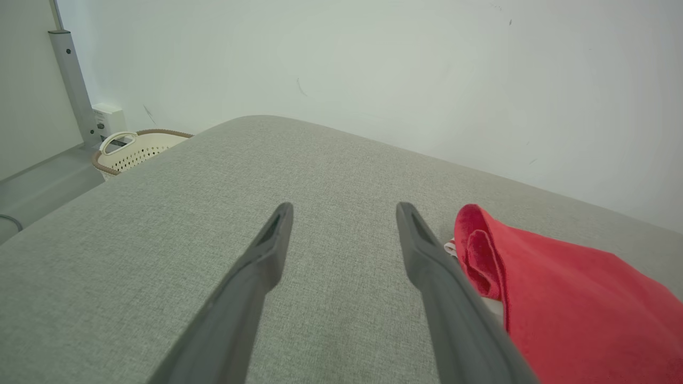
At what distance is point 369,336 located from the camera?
0.170m

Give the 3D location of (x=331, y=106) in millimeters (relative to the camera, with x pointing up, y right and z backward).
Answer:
(181, -17, -604)

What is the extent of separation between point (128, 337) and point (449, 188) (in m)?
0.339

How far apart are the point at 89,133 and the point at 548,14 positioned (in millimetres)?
1074

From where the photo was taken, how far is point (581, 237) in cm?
30.0

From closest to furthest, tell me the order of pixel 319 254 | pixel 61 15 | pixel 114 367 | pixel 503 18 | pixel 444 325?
pixel 444 325 < pixel 114 367 < pixel 319 254 < pixel 503 18 < pixel 61 15

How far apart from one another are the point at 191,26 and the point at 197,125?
235 mm

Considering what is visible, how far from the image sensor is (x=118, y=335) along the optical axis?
5.88 inches

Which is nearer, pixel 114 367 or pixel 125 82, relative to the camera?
pixel 114 367

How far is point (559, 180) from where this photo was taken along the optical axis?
1.883ft

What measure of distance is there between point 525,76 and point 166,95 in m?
0.837

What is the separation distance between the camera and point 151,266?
18.6 cm

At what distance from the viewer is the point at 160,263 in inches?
7.46

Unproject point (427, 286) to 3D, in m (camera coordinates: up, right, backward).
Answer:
(-0.029, 0.026, -0.074)

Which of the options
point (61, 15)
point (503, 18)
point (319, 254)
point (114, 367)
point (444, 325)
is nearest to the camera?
point (444, 325)

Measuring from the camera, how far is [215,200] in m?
0.249

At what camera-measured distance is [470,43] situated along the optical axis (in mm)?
491

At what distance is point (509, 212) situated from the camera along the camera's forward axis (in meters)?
0.313

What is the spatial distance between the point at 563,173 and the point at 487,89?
0.265m

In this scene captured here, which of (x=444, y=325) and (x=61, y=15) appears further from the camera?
(x=61, y=15)

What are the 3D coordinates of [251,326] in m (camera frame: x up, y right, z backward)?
(-0.038, -0.023, -0.068)

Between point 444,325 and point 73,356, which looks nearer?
point 444,325

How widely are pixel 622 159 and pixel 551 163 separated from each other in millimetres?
142
